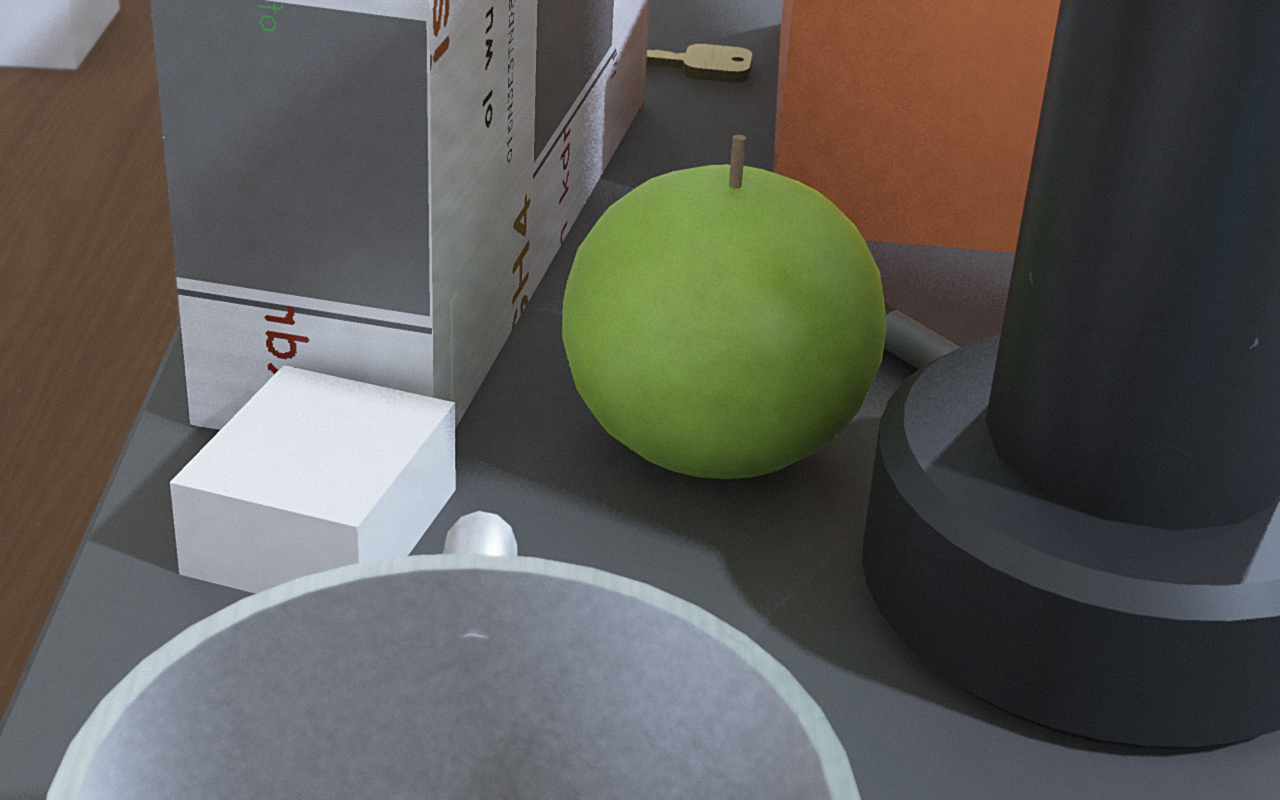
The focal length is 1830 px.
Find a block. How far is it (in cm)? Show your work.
Pixel: (313, 481)
Edges: (190, 462), (436, 515)
Size in the image = √((436 - 190)² + (515 - 462)²) = 252 px
Real size ≈ 4.9 cm
Distance from the camera = focal length × real size / size in the image = 1830 × 4.9 / 252 = 35.6 cm
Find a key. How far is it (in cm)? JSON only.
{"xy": [707, 62], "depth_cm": 56.0}
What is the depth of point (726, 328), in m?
0.338
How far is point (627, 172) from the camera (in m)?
0.498
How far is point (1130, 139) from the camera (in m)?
0.278
